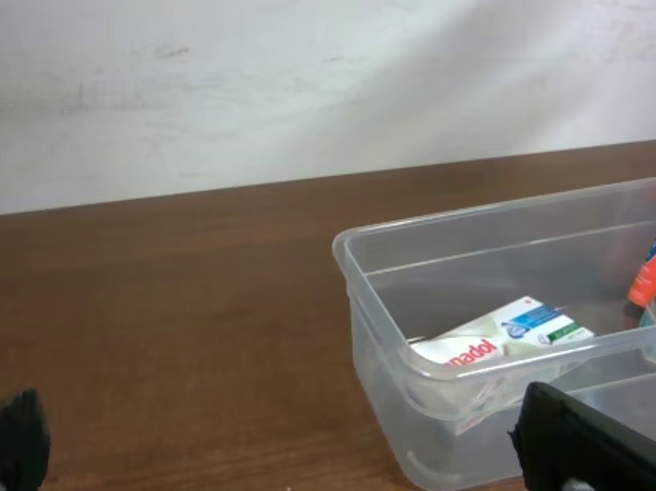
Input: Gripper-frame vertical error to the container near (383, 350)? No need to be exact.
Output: down 7 cm
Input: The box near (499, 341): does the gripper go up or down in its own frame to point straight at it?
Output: down
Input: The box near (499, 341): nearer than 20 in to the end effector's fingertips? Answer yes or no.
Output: yes
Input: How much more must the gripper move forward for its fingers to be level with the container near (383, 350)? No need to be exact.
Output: approximately 11 cm
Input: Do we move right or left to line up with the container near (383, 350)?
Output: right
